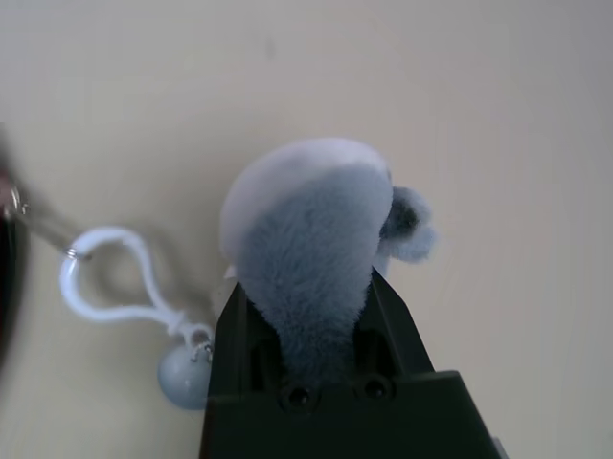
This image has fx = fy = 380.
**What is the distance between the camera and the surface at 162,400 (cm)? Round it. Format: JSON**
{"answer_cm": 14}

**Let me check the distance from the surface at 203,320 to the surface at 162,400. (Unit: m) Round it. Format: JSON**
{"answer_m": 0.03}

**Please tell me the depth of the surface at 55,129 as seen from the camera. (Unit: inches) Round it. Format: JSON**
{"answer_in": 5}

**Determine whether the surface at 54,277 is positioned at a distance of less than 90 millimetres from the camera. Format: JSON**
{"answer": false}

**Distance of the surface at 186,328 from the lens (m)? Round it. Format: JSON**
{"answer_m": 0.14}

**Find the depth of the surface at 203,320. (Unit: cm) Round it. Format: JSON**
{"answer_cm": 15}

